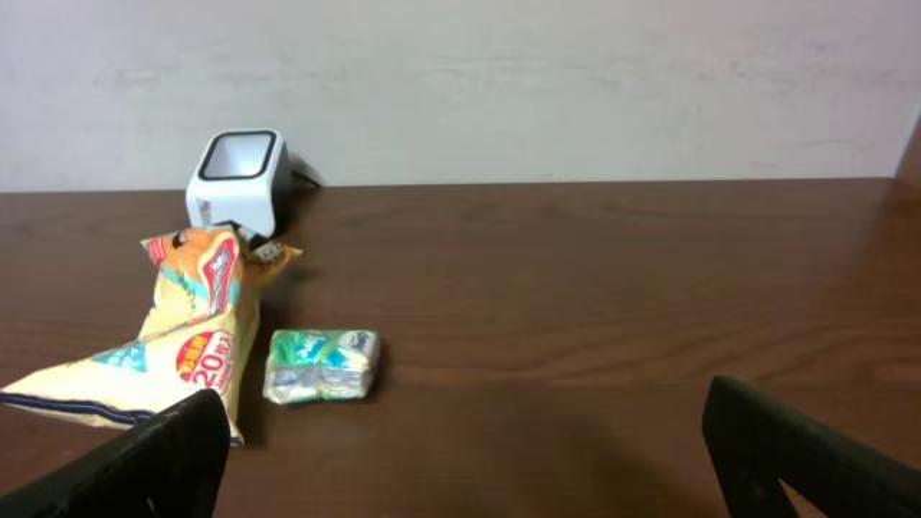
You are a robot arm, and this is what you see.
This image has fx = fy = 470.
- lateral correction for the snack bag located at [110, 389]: left
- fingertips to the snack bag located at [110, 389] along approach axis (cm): 13.1
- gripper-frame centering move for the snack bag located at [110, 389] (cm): left 19.4; down 10.3
